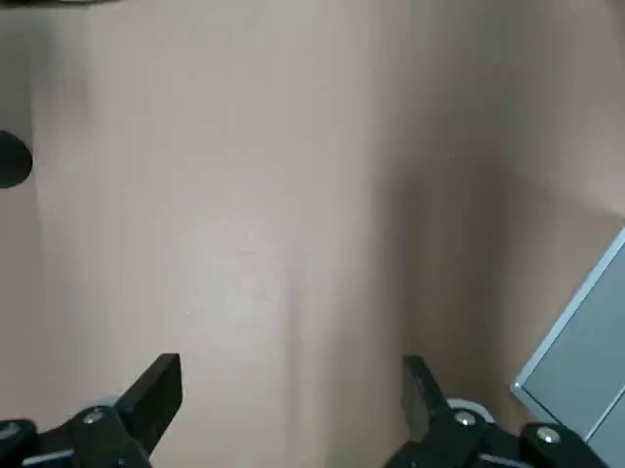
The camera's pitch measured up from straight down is 6°.
